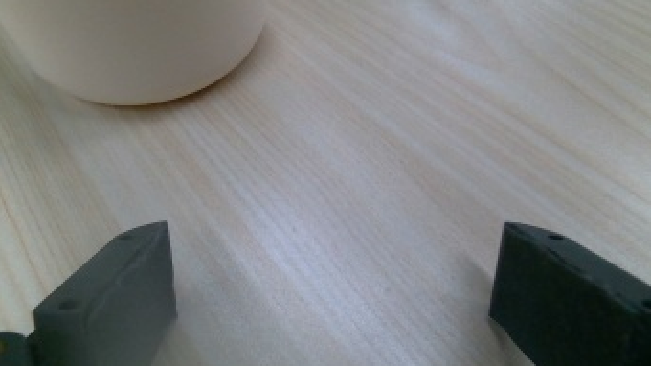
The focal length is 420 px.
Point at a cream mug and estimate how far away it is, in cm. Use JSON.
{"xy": [131, 48], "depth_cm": 11.2}
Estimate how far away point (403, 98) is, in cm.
13.7
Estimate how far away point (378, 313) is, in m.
0.103
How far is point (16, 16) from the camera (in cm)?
10.9
